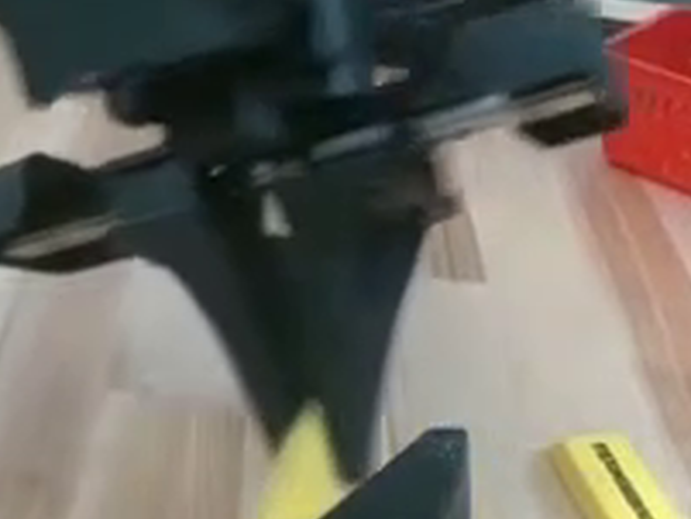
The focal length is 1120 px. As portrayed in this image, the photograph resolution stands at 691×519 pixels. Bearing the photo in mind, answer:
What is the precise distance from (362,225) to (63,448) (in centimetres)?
12.3

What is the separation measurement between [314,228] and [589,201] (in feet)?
0.889

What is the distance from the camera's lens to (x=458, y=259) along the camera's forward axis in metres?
0.455

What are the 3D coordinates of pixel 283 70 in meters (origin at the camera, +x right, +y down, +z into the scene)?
(-0.013, -0.043, 0.261)

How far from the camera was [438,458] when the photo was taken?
0.311ft

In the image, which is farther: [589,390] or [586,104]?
[589,390]

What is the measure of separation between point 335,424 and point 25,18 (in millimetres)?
118

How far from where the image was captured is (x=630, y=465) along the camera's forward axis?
0.334 meters

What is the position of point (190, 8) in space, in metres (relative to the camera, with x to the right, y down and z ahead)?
(-0.031, -0.051, 0.234)

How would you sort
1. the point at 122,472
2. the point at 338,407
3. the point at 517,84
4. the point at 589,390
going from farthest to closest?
the point at 589,390
the point at 122,472
the point at 338,407
the point at 517,84

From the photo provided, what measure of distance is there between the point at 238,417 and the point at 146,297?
0.074 metres

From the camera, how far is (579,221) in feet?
1.632

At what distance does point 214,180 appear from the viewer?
0.928 ft

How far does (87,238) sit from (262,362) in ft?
0.227

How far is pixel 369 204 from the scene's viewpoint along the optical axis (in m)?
0.272

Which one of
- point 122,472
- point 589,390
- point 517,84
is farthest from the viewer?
point 589,390

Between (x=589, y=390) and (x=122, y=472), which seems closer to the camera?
(x=122, y=472)

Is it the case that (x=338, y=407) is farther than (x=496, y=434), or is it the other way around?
(x=496, y=434)

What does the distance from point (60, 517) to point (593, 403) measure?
176 mm

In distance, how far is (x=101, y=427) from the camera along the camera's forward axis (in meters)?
0.346

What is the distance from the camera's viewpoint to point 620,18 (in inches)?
27.61

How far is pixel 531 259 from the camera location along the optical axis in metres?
0.461

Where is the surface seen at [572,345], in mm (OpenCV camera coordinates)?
(85, 32, 409)
